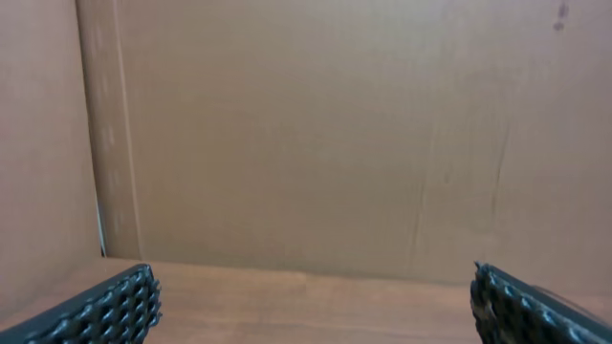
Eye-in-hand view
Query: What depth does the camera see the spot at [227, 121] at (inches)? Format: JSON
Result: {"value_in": 26.4}
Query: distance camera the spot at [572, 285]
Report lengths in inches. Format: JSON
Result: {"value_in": 25.4}
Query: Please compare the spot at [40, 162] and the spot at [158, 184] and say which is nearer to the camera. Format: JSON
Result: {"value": "spot at [40, 162]"}
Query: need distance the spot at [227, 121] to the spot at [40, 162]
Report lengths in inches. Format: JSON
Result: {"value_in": 14.8}
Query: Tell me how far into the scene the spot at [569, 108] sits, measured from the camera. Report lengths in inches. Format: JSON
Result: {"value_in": 22.3}
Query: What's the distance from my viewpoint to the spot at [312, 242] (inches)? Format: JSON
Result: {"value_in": 27.6}
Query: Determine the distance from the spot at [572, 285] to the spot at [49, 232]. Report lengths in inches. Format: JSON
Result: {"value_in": 43.3}
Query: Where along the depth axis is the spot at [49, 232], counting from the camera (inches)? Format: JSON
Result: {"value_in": 25.4}
